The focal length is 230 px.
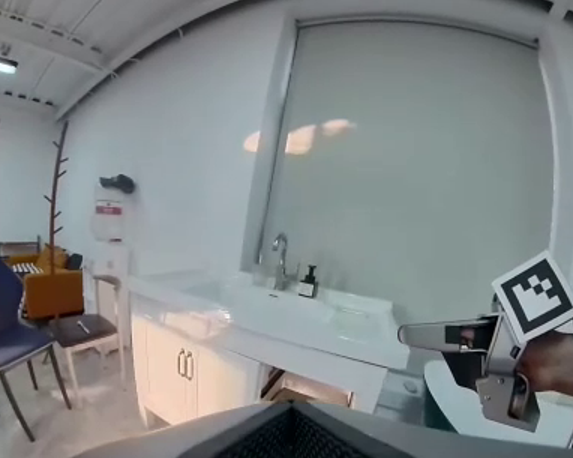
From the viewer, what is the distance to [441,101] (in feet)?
3.49

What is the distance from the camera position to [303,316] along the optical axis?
2.964 ft

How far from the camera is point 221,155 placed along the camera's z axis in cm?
132.1

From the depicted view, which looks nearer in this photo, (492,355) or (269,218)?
(492,355)

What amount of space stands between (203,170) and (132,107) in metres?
1.32

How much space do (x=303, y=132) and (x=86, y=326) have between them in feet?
5.49

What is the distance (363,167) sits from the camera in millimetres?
1168

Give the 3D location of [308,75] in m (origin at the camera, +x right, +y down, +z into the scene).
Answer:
(0.132, -0.976, 1.366)

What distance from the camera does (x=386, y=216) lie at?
1092 mm

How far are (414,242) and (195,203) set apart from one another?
1237 mm

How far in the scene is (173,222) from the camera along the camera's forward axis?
141.9 cm

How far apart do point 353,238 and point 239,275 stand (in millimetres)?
619

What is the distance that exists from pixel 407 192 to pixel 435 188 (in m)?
0.14

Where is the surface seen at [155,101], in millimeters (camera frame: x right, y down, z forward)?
(-1064, -1107, 1701)

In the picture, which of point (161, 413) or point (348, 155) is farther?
point (348, 155)

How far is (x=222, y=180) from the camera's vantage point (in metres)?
1.29

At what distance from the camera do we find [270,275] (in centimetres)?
109.6

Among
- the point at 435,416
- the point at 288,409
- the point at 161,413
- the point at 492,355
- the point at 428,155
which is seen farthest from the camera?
the point at 428,155

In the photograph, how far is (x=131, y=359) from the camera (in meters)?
1.32

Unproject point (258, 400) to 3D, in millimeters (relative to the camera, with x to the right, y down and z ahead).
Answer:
(-91, 531, 576)

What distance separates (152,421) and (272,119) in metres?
1.78

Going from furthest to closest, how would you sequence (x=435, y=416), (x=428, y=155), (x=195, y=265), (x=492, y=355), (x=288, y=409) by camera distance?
(x=195, y=265) > (x=428, y=155) > (x=435, y=416) > (x=492, y=355) > (x=288, y=409)

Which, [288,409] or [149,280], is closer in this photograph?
[288,409]
